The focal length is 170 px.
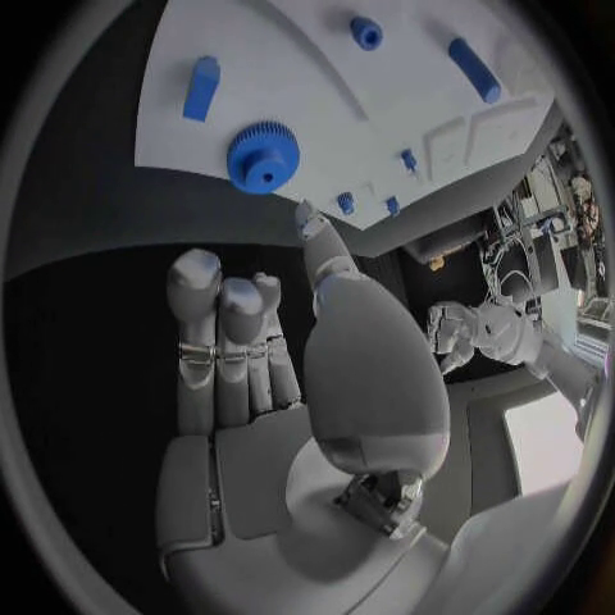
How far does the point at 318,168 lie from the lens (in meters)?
0.16

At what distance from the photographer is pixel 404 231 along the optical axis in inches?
18.70

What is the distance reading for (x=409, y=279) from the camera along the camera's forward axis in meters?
2.43

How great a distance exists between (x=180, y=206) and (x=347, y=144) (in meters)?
0.18

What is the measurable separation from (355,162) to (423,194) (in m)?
0.19

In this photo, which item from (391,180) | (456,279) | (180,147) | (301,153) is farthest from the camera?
(456,279)

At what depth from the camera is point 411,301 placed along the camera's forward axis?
238.7 centimetres

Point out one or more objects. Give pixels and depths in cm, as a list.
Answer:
- gear (264, 156): 10.9 cm

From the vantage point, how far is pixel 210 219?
0.619ft

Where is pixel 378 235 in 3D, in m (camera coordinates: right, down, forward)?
(0.215, -0.163, 0.448)

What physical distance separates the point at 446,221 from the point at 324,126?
59.5 cm

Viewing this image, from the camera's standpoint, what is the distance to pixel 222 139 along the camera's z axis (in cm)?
9.9

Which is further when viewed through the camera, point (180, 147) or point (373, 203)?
point (373, 203)

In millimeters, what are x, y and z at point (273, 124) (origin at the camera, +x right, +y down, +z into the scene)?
(-22, -108, 101)

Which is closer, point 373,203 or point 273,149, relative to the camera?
point 273,149

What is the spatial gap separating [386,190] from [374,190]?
23 millimetres

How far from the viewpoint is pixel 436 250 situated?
106.3 cm

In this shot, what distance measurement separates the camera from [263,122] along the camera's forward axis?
99mm
